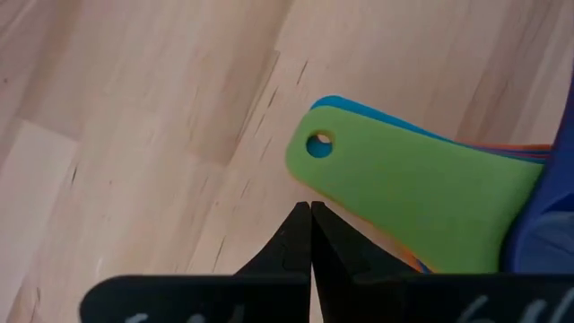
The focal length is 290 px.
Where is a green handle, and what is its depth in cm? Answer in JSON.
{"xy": [421, 194], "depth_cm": 9.5}
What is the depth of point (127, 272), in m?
0.171
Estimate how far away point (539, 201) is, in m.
0.086
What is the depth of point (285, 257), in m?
0.065
